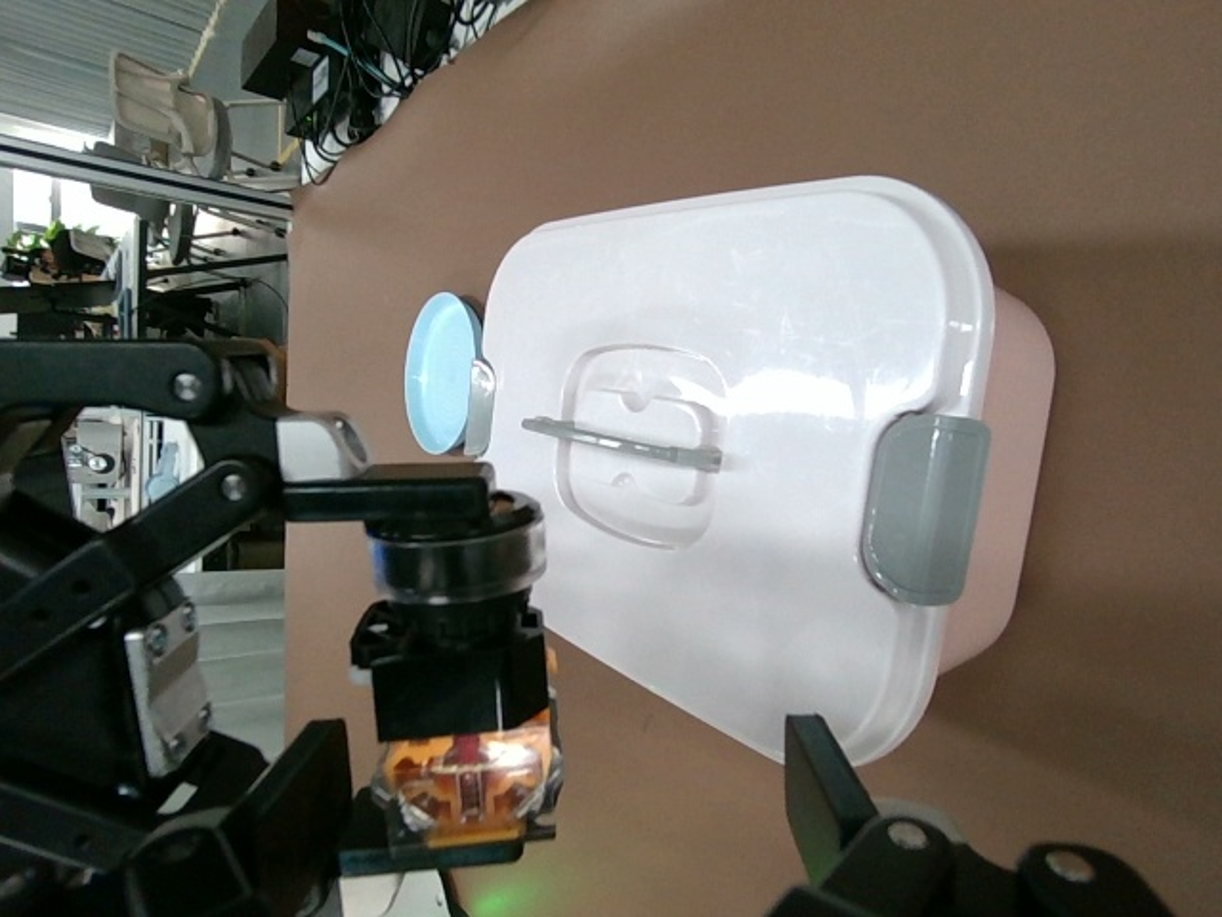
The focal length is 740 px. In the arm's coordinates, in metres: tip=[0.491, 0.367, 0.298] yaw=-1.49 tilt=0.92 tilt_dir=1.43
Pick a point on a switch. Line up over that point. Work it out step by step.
Switch: at (461, 719)
Spot straight below the gripper: (566, 730)
Error right in the image ≈ 0.013 m (measured parallel to the ground, though from here the point appears left of the landing spot)
Error up in the image ≈ 0.011 m
Image right, in the arm's axes = (cos(yaw), sin(yaw)) = (cos(-1.49), sin(-1.49)) = (0.081, -0.997)
Image up, in the arm's axes = (-sin(yaw), cos(yaw)) = (0.997, 0.081)
Move = error right · image right + error up · image up = 0.013 · (0.081, -0.997) + 0.011 · (0.997, 0.081) = (0.012, -0.012) m
New position = tip + move = (0.491, 0.367) + (0.012, -0.012) = (0.503, 0.355) m
Distance to move = √(0.012² + (-0.012)²) = 0.017 m
Already lined up (within 0.02 m)? 0.017 < 0.02, so yes
